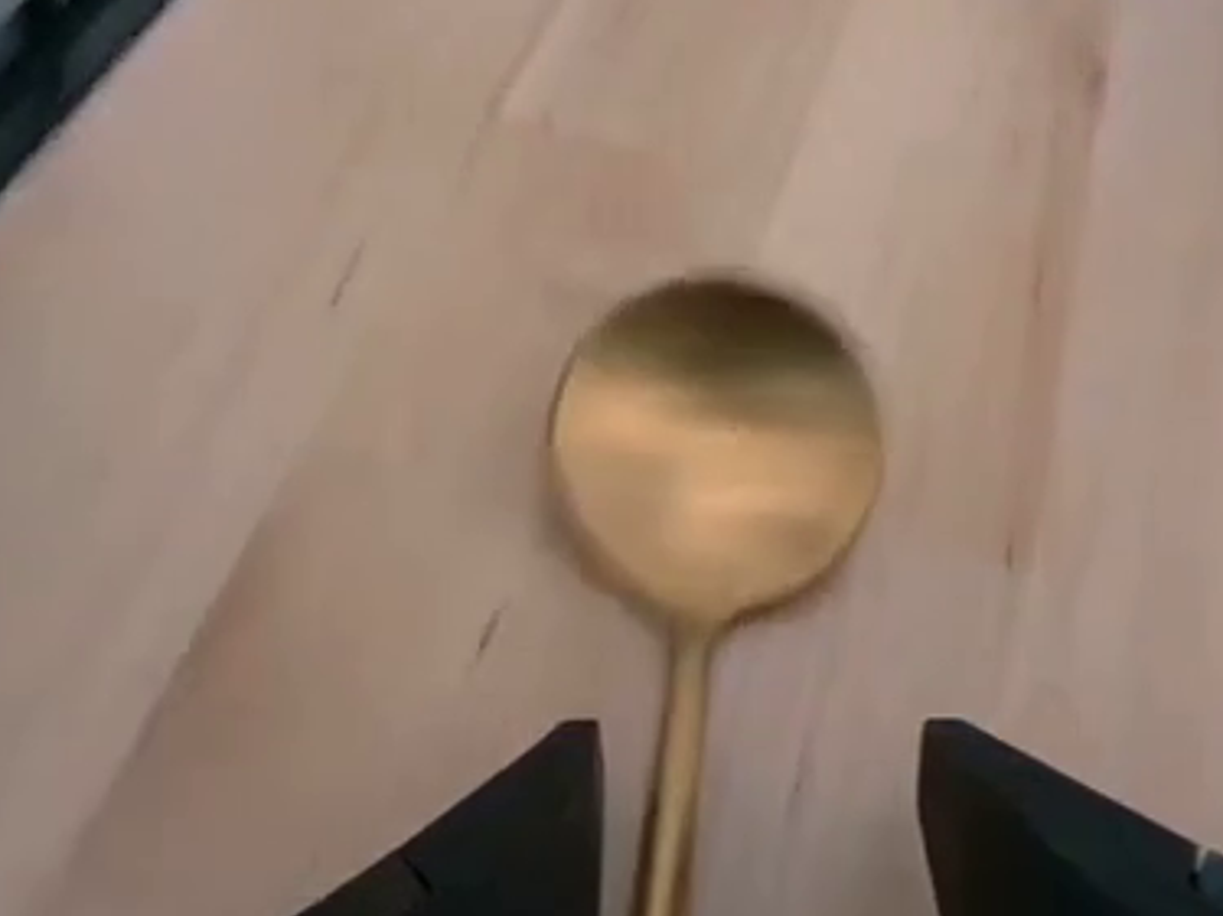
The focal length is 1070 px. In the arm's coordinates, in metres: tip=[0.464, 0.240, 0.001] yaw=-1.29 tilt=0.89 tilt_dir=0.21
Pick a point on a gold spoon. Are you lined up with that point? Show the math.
Gold spoon: pixel (719, 422)
Spot straight below the gripper: (773, 787)
Gap right in the image: about -0.008 m
Gap up in the image: about 0.038 m
Image right, in the arm's axes = (cos(yaw), sin(yaw)) = (cos(-1.29), sin(-1.29)) = (0.277, -0.961)
Image up, in the arm's axes = (-sin(yaw), cos(yaw)) = (0.961, 0.277)
Move = gap right * image right + gap up * image up = -0.008 * (0.277, -0.961) + 0.038 * (0.961, 0.277) = (0.034, 0.018) m
Target = tip + move = (0.464, 0.240) + (0.034, 0.018) = (0.498, 0.258) m
Distance to move = sqrt(0.034^2 + 0.018^2) = 0.038 m
Lined up (within 0.02 m)? 0.038 >= 0.02, so no
